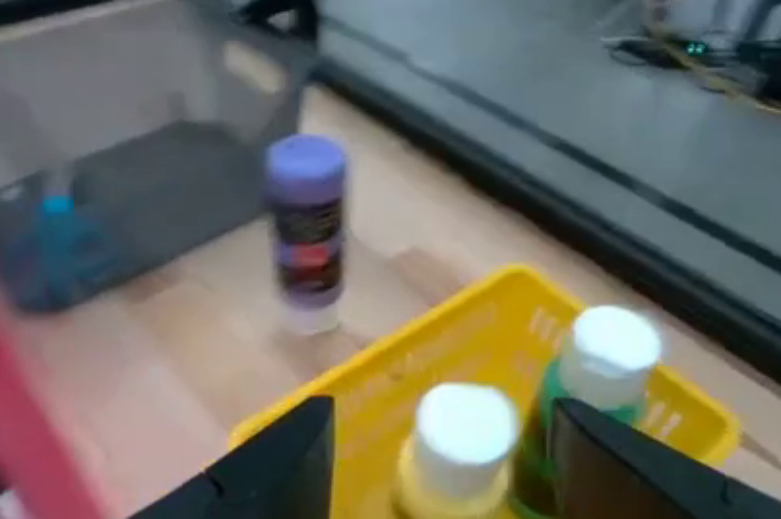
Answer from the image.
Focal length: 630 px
The TCP must translate sideways to align with the green bottle, by two inches to the right.
The end effector reaches the white cap at <468, 427> with its fingertips after moving zero inches to the right, one inch down and two inches forward.
Only counting the approach direction, the green bottle is forward of the fingertip plane by three inches.
Looking down the gripper's axis, the fingertips are behind the yellow basket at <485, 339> by seven inches.
